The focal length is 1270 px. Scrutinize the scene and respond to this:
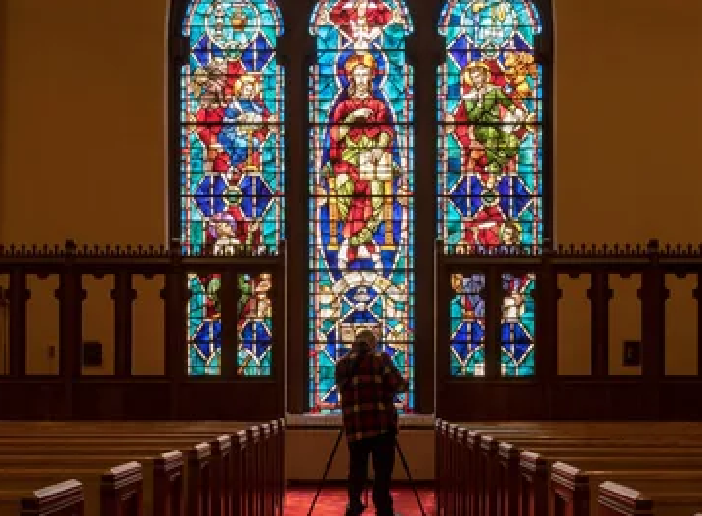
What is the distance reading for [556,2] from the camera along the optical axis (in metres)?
12.7

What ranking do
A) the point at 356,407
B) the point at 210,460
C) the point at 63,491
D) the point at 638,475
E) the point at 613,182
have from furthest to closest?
the point at 613,182
the point at 356,407
the point at 210,460
the point at 638,475
the point at 63,491

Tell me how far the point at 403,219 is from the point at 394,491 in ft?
10.3

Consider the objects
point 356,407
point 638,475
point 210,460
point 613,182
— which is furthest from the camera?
point 613,182

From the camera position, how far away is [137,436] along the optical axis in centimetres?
652

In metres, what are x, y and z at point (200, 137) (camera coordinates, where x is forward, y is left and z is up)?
(13.25, 1.57, 1.25)

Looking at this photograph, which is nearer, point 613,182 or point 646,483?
point 646,483

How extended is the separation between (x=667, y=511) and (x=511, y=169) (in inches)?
390

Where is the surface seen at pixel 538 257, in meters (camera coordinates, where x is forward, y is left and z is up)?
(9.44, -1.39, 0.01)

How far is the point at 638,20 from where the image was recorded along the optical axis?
12.6m

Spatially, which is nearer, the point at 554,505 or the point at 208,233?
the point at 554,505

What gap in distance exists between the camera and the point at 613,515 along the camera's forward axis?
134 inches

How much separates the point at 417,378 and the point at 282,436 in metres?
3.47

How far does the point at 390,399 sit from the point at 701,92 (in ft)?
17.4

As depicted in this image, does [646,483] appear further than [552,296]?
No

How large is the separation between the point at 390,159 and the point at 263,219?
1.46m

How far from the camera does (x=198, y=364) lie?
42.4ft

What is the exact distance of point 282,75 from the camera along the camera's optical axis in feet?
43.7

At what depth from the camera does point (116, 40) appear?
1272cm

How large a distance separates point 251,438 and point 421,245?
6.06 metres

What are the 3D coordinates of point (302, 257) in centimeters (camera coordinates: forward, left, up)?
(1312, 50, 1)

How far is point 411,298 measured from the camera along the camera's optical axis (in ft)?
42.9

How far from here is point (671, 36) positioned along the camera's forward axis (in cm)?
1254
